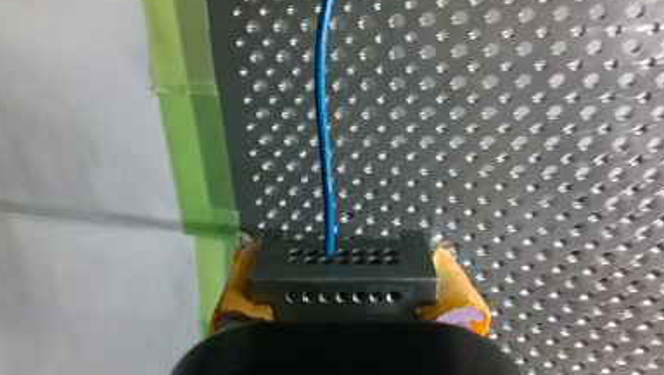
In this photo, of the spot at column 659, row 121 and the connector at column 343, row 272, the one closer to the camera is the connector at column 343, row 272.
The direct distance between the spot at column 31, row 59 and the connector at column 343, row 272 works out to 410mm.
The distance from the camera to the spot at column 459, row 158 is 359mm.
The range from the camera to the spot at column 306, row 287 is 117mm.
In this image, the depth of the spot at column 130, row 12 is roughly 387mm.
From where the picture was taken, the spot at column 396, row 63 is about 349mm away.
Relative to the camera, the spot at column 498, row 308 sits at a depth of 388mm.
From the lens, the spot at column 31, row 59 is about 424mm away.
